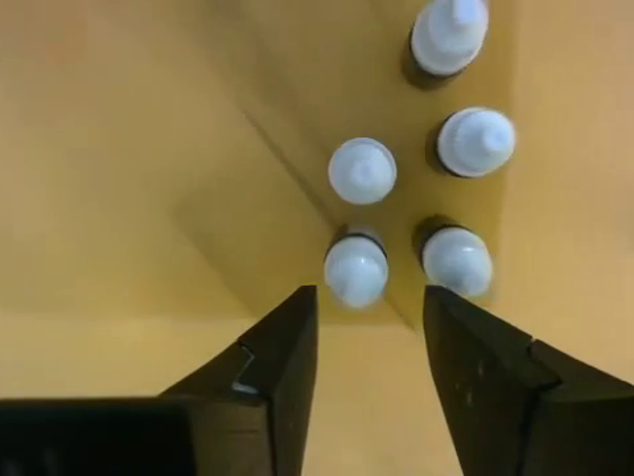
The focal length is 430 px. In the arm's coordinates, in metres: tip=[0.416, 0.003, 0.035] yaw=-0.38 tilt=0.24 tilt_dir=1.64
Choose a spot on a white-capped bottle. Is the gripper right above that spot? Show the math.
White-capped bottle: at (357, 258)
Going straight down, the gripper lands at: (380, 305)
Error right in the picture ≈ -0.006 m
Error up in the picture ≈ 0.013 m
Picture right, in the arm's axes = (cos(yaw), sin(yaw)) = (cos(-0.38), sin(-0.38)) = (0.929, -0.371)
Picture up, in the arm's axes = (-sin(yaw), cos(yaw)) = (0.371, 0.929)
Move = error right * picture right + error up * picture up = -0.006 * (0.929, -0.371) + 0.013 * (0.371, 0.929) = (-0.001, 0.014) m
Goal = tip + move = (0.416, 0.003) + (-0.001, 0.014) = (0.415, 0.017) m
Length of the move = sqrt((-0.001)^2 + 0.014^2) = 0.014 m
Lined up (within 0.02 m)? 0.014 < 0.02, so yes
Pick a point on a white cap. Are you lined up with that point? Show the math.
White cap: at (477, 138)
Going straight down, the gripper lands at: (380, 305)
Error right in the picture ≈ 0.023 m
Error up in the picture ≈ 0.043 m
Picture right, in the arm's axes = (cos(yaw), sin(yaw)) = (cos(-0.38), sin(-0.38)) = (0.929, -0.371)
Picture up, in the arm's axes = (-sin(yaw), cos(yaw)) = (0.371, 0.929)
Move = error right * picture right + error up * picture up = 0.023 * (0.929, -0.371) + 0.043 * (0.371, 0.929) = (0.037, 0.031) m
Goal = tip + move = (0.416, 0.003) + (0.037, 0.031) = (0.453, 0.034) m
Length of the move = sqrt(0.037^2 + 0.031^2) = 0.048 m
Lined up (within 0.02 m)? 0.048 >= 0.02, so no
